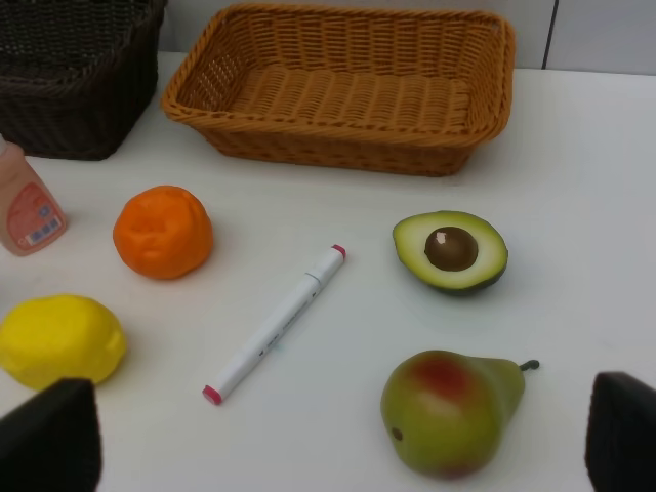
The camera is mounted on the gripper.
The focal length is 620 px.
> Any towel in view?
No
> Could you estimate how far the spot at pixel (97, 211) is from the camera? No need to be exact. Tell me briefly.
55 cm or so.
